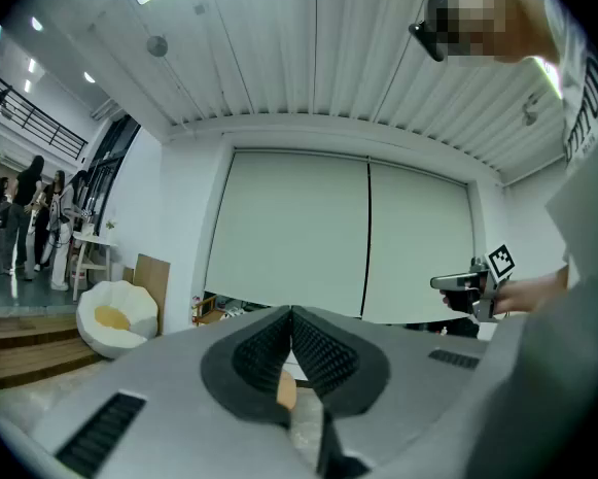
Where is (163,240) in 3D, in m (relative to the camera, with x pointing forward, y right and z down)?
(1.507, -1.632, 0.031)

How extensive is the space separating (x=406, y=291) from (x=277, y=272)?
1.483 m

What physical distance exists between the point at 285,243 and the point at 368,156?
154.0 centimetres

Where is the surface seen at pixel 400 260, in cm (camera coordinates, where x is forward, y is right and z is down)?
(162.0, 117.0, 24.6)

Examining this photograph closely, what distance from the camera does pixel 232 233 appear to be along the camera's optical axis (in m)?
1.703

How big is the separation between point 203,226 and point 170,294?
2.904 ft

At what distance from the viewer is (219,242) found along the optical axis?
169.2 centimetres

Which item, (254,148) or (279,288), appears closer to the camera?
(279,288)

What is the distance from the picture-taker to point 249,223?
1713 mm

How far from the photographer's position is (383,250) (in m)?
1.638

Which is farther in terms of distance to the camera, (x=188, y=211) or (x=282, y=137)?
(x=282, y=137)

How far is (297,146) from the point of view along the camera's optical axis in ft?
5.903

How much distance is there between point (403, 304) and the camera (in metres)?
1.553

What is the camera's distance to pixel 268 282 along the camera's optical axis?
1.622 meters

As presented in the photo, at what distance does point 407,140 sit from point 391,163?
14.01 inches

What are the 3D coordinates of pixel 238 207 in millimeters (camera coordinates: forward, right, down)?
(1743, -720, -377)

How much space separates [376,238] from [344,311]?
0.871 m

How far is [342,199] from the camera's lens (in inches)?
67.84

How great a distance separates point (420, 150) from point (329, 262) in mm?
1804

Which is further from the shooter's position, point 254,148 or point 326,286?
point 254,148

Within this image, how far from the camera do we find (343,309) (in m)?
1.567
